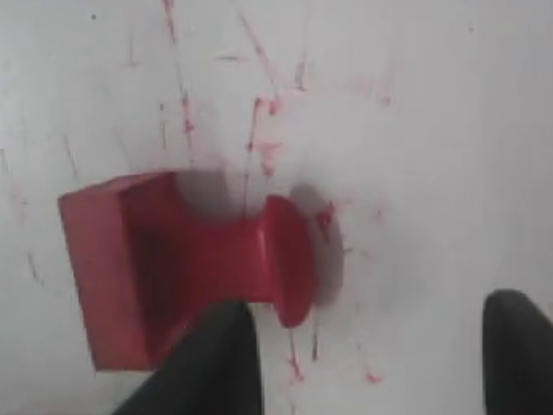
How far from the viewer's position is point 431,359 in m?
0.160

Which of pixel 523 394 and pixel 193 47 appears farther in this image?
pixel 193 47

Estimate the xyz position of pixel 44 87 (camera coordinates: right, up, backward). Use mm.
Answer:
(-57, 30, -200)

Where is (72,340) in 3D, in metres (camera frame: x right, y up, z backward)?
(-0.052, -0.034, -0.214)

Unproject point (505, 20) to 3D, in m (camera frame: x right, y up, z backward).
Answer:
(0.041, 0.033, -0.136)

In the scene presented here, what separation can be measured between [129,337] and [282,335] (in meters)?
0.033

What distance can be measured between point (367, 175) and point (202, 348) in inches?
2.57

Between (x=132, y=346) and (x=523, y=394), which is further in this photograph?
(x=132, y=346)

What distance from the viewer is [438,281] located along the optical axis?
15.5 centimetres

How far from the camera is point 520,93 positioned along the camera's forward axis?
0.453 ft

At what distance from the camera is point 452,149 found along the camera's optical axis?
0.484 ft

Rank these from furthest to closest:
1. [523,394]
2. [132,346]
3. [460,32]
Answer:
[132,346] > [460,32] > [523,394]

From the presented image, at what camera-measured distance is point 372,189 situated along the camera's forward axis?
15.8 centimetres

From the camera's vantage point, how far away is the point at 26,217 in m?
0.214

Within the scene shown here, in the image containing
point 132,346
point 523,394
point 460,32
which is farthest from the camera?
point 132,346

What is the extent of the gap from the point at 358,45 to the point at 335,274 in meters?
0.048

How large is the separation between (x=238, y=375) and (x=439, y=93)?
0.070m

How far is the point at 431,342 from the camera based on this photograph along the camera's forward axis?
0.522 feet

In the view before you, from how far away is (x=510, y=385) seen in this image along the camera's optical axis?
0.094 meters

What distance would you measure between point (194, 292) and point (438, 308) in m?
0.053

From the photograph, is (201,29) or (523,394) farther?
(201,29)

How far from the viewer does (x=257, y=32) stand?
16.4 cm
